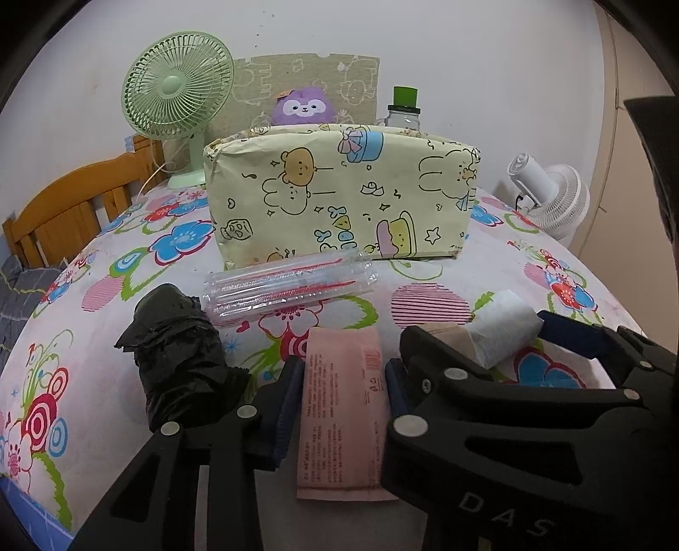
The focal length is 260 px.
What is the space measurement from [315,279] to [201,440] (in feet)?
0.37

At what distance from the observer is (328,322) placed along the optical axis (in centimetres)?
15.4

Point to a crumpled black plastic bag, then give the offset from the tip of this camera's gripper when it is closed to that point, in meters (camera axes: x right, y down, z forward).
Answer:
(180, 360), offset (-0.065, -0.009, -0.041)

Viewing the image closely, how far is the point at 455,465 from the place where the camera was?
41mm

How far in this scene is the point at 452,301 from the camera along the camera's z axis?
172mm

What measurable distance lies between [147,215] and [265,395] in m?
0.39

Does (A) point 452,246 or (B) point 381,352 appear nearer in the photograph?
(B) point 381,352

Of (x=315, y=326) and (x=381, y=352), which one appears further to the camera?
(x=315, y=326)

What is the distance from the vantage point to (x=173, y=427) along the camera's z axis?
6.2 cm

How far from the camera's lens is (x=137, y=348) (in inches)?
3.49

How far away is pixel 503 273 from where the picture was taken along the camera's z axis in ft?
0.67

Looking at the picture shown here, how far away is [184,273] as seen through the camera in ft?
0.62

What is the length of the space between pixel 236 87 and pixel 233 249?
56.3 centimetres

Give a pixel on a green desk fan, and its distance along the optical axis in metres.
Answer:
(178, 102), 0.279 metres

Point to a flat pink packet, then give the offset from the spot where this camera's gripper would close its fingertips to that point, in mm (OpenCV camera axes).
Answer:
[344, 407], offset (1, 12, -28)

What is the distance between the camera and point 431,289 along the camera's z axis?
18.3cm

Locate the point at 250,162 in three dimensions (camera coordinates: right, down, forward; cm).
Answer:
(-5.4, -7.9, 13.3)

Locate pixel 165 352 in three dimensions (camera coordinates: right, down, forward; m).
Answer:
(-0.076, 0.024, 0.092)

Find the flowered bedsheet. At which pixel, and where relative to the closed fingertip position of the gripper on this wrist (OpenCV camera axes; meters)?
(446, 271), offset (0.084, -0.055, 0.069)

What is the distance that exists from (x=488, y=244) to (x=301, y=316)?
0.693 feet

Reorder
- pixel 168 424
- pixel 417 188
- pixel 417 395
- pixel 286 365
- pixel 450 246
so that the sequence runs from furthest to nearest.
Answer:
pixel 450 246
pixel 417 188
pixel 286 365
pixel 417 395
pixel 168 424

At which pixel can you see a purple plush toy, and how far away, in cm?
(304, 106), 44.1 cm

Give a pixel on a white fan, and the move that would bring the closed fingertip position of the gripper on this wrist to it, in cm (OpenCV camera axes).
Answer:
(552,199), offset (61.6, -31.8, 41.1)
